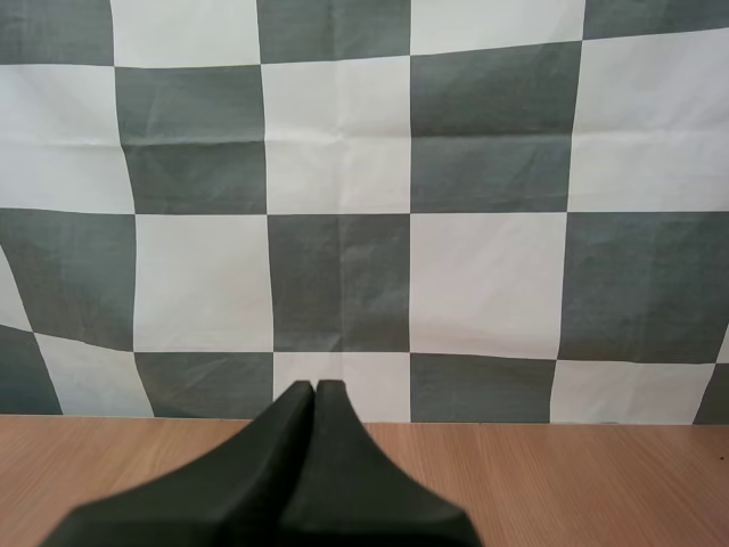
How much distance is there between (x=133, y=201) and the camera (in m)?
0.491

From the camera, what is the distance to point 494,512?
1.256ft

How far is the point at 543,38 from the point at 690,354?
1.156 feet

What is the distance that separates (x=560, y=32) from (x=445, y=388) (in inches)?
14.72

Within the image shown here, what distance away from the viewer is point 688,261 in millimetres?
428

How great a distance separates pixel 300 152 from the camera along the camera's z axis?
47.0cm

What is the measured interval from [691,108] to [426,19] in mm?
260

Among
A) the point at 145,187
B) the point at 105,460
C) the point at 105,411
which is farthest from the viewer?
the point at 105,411

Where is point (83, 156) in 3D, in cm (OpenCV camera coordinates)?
(-31.2, -13.4, 48.1)

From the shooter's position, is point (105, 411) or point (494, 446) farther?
point (105, 411)

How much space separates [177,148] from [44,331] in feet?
0.927

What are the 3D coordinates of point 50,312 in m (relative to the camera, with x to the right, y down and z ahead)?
(-0.377, 0.041, 0.522)

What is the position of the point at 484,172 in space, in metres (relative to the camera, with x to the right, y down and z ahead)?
(0.119, -0.107, 0.447)

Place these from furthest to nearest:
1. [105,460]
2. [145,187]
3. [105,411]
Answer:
[105,411] → [145,187] → [105,460]

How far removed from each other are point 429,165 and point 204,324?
307mm

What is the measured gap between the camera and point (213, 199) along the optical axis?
1.589ft

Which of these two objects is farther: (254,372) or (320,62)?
(254,372)

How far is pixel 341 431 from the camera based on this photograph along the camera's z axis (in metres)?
0.088

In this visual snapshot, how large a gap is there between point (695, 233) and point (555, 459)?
0.261m

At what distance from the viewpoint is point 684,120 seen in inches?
15.92

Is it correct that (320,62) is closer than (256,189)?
Yes

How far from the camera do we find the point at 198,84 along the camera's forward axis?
46.3 cm

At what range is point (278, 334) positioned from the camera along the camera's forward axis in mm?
506
